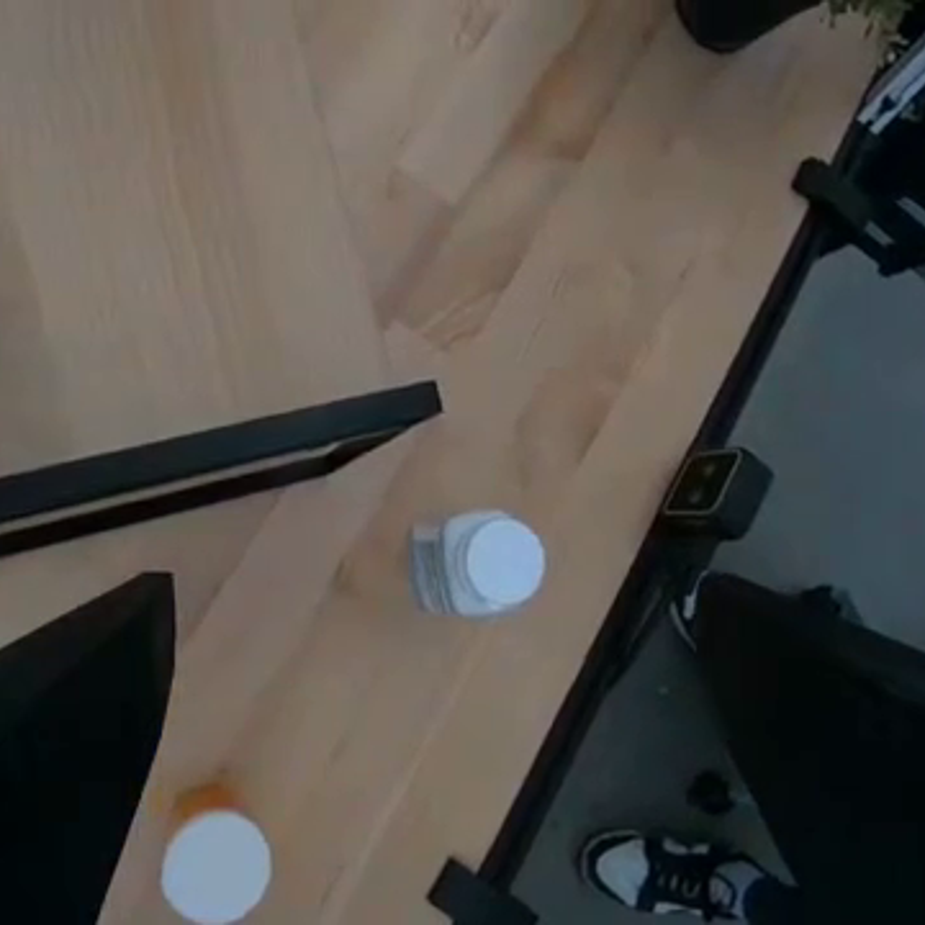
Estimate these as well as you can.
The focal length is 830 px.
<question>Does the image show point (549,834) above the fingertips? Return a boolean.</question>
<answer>False.</answer>
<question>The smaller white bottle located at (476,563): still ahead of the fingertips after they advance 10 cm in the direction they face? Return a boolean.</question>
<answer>true</answer>
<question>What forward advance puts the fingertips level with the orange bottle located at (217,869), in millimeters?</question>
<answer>Around 174 mm forward.</answer>
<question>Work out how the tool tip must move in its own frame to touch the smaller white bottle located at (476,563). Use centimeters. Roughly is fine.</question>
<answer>In the gripper's frame, the offset from the fingertips to the smaller white bottle located at (476,563) is 4 cm right, 11 cm down and 25 cm forward.</answer>
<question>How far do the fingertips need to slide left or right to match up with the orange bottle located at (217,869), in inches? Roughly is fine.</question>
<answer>Close to 3 in left.</answer>
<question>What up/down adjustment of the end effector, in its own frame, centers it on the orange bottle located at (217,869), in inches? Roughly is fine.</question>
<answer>The TCP, moving up or down in the end effector's frame to center on the orange bottle located at (217,869), needs to go 9 in down.</answer>
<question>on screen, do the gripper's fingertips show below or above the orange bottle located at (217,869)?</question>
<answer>In the picture, the gripper's fingertips are above the orange bottle located at (217,869).</answer>
